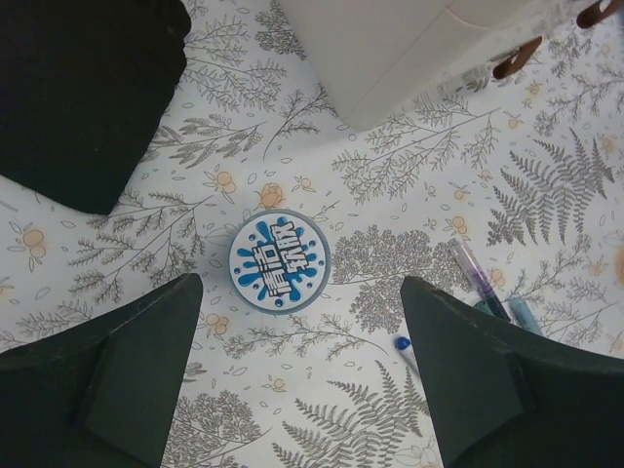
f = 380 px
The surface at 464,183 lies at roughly 34 centimeters from the camera.
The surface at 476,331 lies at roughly 9 centimeters from the camera.
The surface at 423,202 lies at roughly 33 centimeters from the camera.
